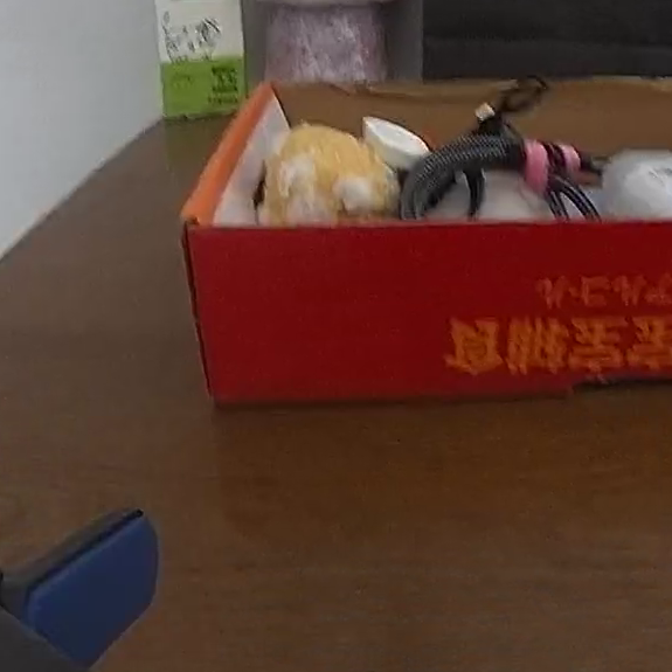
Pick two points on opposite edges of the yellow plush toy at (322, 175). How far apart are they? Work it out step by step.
True size: about 5.1 cm
Opposite edges: (264, 175), (392, 175)
Apparent size = 392 - 264 = 128 px
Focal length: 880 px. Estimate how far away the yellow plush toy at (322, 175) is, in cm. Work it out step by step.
Depth = focal length * true size / apparent size = 880 * 5.1 / 128 = 35.1 cm
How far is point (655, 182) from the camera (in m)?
0.336
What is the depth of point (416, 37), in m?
0.736
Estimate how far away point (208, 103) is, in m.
0.716
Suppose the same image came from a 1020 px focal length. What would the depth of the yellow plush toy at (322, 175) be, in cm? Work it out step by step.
Depth = focal length * true size / apparent size = 1020 * 5.1 / 128 = 40.6 cm
